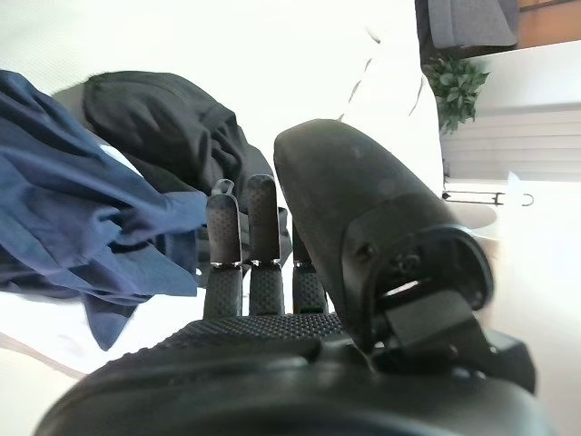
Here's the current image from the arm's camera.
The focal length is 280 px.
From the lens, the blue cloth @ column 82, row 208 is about 9.0 inches away.
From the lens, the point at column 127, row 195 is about 9.9 inches away.
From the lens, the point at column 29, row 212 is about 8.4 inches away.
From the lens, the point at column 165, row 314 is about 16.3 inches away.
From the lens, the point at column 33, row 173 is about 8.3 inches away.
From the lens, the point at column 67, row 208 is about 8.8 inches away.
